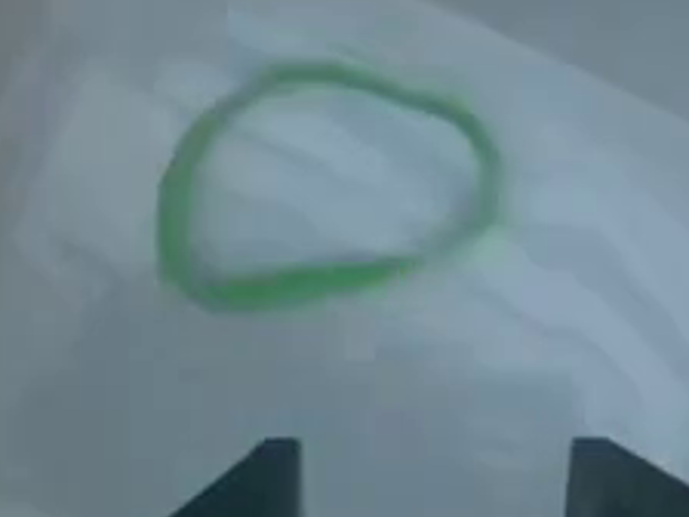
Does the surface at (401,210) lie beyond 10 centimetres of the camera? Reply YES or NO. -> YES
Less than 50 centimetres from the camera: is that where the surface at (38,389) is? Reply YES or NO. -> YES
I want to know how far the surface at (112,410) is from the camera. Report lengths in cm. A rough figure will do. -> 20 centimetres
